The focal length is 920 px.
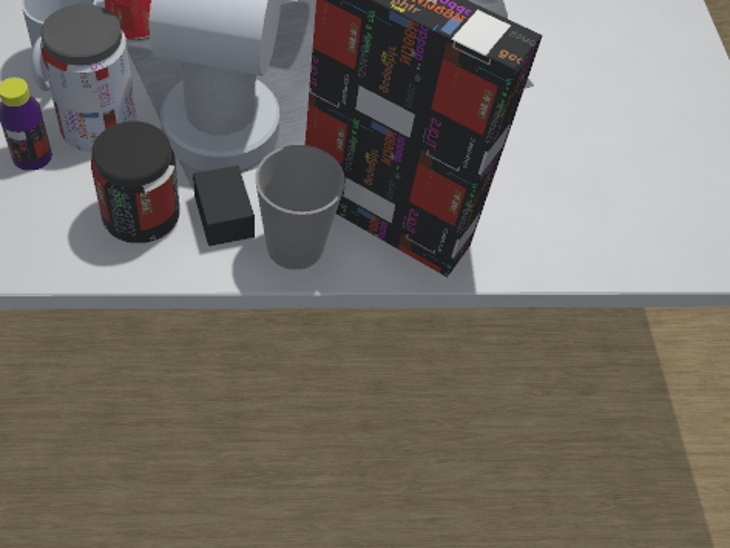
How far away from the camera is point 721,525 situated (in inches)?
73.75

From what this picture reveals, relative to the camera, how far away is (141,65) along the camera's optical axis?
3.678 ft

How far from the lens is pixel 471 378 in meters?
1.994

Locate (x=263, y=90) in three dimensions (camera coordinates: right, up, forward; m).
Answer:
(-0.119, 0.215, 1.070)

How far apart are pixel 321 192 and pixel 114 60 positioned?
25.6 cm

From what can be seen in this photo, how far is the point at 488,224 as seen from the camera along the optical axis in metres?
1.038

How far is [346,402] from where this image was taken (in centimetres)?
193.0

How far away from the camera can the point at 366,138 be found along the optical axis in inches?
35.55

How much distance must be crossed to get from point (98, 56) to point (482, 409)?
4.138ft

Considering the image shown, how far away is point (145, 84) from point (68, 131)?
135 mm

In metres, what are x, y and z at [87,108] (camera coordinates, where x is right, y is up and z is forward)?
(-0.299, 0.178, 0.971)

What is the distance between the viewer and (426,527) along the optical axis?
1.802m

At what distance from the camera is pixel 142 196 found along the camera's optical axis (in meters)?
0.905

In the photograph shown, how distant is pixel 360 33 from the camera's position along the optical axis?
80.8cm

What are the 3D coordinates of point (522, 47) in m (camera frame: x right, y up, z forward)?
(0.128, 0.185, 0.758)
